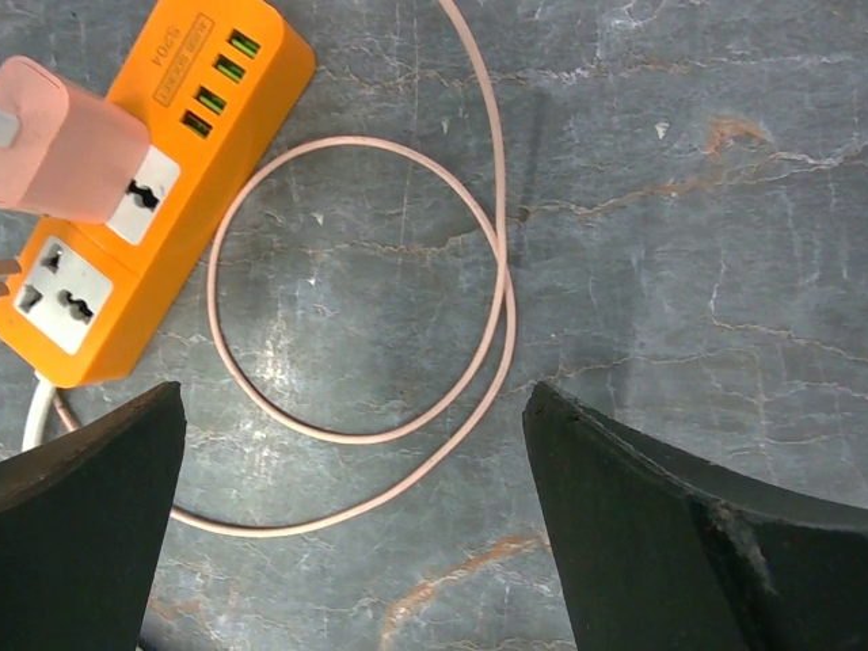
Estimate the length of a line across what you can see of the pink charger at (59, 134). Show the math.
Real size ≈ 4.1 cm
Opposite edges: (19, 210), (84, 89)
Size in the image = √((84 - 19)² + (210 - 89)²) = 137 px
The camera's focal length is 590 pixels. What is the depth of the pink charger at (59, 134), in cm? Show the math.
Depth = focal length × real size / size in the image = 590 × 4.1 / 137 = 17.7 cm
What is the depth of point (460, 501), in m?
0.220
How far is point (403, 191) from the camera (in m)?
0.218
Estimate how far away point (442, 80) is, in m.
0.212
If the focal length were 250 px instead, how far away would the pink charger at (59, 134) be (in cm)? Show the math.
Depth = focal length × real size / size in the image = 250 × 4.1 / 137 = 7.5 cm
